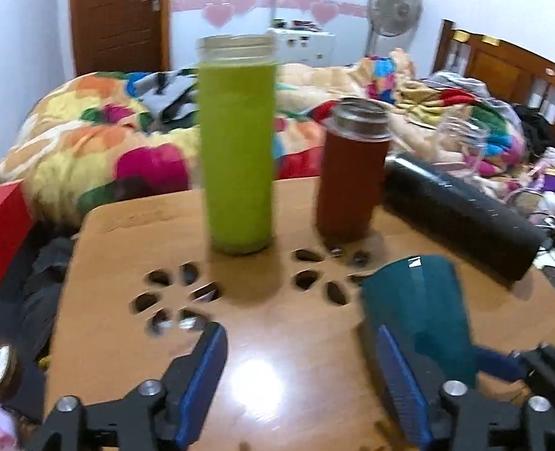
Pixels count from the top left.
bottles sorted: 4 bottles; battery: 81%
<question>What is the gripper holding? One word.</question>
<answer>Nothing</answer>
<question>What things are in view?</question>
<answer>A green cylinder, a brown cylinder, a black cylinder and a dark teal one on a wooden table, with a colourful blanket, a fan and a wooden door behind.</answer>
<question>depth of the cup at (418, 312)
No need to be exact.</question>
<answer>15 cm</answer>
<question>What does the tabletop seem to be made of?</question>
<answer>Light brown wood</answer>
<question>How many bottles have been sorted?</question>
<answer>4 bottles</answer>
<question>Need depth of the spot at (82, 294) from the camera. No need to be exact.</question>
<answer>23 cm</answer>
